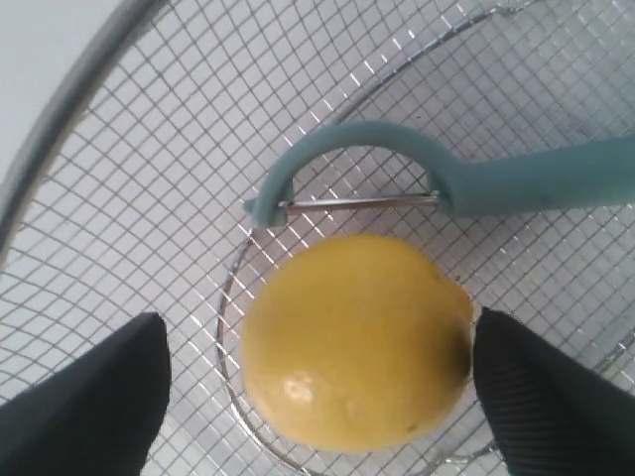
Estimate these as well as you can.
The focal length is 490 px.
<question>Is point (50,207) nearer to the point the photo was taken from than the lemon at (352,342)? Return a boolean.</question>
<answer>false</answer>
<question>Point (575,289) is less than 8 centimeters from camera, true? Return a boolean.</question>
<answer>false</answer>
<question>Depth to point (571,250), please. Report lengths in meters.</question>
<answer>About 0.177 meters from the camera.</answer>
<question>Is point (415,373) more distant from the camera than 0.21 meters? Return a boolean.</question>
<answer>false</answer>
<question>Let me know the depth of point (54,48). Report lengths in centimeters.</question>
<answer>It's 18.3 centimeters away.</answer>
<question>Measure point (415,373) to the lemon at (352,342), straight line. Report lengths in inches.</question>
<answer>Estimated: 0.6 inches.</answer>
